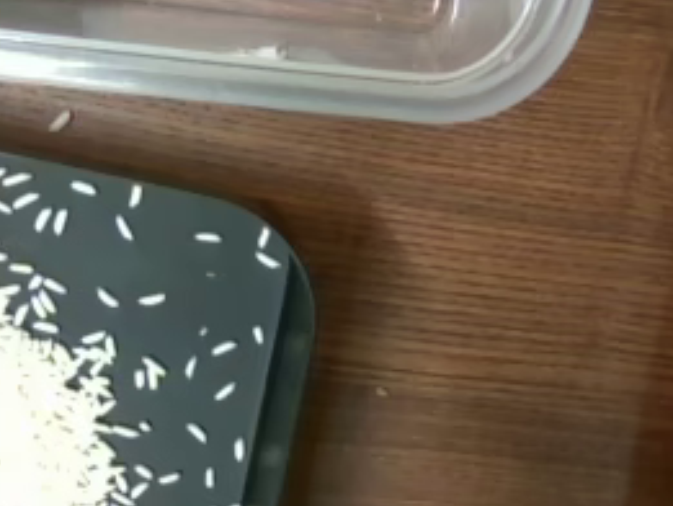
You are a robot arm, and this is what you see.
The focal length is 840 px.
quick check: the point at (323, 99) or the point at (584, 445) closer to cam?
=> the point at (323, 99)
How far does the camera sit from the point at (300, 158), in cm?
=> 21.5 centimetres
From where this photo was taken, how far away is the point at (153, 476), in cm?
=> 23.4 centimetres
Camera distance of the point at (442, 465), in cm?
=> 23.3 centimetres
Depth reading at the point at (393, 251), in cm?
=> 21.9 centimetres
Give me the depth of the point at (354, 16). Use cm.
=> 20.3 centimetres
